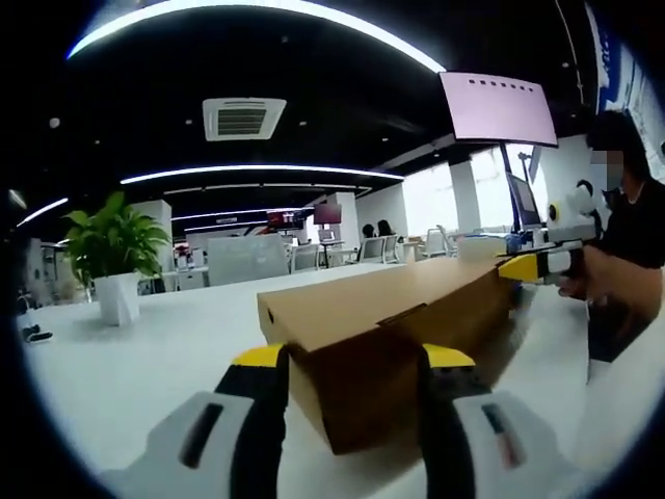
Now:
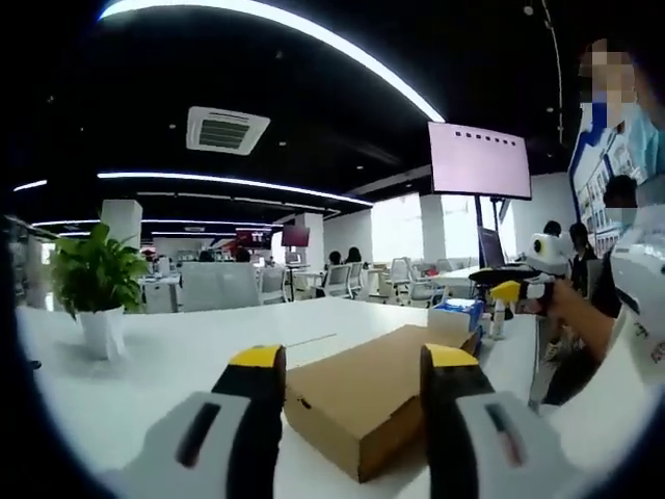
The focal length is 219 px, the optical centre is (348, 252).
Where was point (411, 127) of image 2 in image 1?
[431, 94]
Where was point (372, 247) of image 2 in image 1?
[406, 221]
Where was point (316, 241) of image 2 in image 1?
[349, 218]
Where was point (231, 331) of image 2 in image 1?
[252, 294]
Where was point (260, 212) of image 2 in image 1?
[291, 197]
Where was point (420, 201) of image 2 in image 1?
[450, 170]
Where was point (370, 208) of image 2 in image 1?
[401, 182]
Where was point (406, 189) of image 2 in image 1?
[435, 160]
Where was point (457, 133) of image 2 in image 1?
[471, 81]
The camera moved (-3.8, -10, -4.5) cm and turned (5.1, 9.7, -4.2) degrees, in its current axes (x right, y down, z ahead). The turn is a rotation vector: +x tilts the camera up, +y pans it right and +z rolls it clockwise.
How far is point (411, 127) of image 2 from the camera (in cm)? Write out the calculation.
Same point in image 1: (431, 94)
Lens distortion: too large to triangulate
Estimated depth: about 277.9 cm
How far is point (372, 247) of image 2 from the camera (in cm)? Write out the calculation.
Same point in image 1: (406, 221)
Lens distortion: small
With the camera's turn undone = (406, 221) rotated by (-5.1, -9.7, 4.2) degrees = (369, 244)
Disparity in x = 369 - 372 = -3 px, too small to triangulate
Estimated depth: about 576.1 cm
